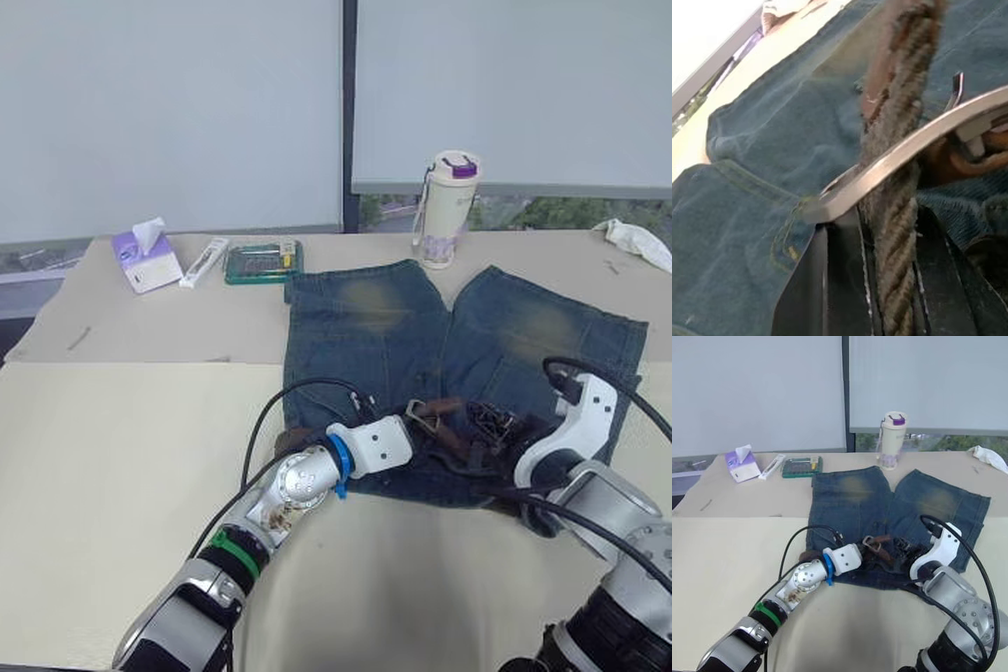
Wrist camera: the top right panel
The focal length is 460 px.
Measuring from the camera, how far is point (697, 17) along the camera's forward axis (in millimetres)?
839

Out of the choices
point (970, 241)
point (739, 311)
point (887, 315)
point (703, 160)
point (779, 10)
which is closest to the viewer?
point (887, 315)

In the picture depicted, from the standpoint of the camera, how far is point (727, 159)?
1.035ft

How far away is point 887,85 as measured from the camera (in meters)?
0.072

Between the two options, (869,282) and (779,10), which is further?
(779,10)

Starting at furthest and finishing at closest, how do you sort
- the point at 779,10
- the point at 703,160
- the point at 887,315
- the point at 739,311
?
the point at 779,10 → the point at 703,160 → the point at 739,311 → the point at 887,315

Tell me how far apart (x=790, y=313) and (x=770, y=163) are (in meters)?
0.216

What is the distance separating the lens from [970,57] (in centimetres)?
23.7

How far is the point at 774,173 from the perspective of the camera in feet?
0.877

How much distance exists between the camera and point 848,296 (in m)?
0.063

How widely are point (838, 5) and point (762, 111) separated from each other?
226 millimetres

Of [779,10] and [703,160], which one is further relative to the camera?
[779,10]

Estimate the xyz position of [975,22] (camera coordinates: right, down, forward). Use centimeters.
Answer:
(7.7, -8.3, 26.1)

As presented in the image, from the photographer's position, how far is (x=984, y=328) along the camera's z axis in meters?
0.060

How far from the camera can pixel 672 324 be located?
0.737ft

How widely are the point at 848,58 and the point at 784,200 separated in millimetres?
145

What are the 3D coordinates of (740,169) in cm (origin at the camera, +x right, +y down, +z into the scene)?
(-6.4, 0.1, 29.1)

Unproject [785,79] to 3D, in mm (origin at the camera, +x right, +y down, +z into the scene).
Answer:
(-52, -84, 433)

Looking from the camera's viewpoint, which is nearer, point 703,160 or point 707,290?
point 707,290

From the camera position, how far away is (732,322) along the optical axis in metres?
0.192

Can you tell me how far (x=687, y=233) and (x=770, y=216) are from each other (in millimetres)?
76
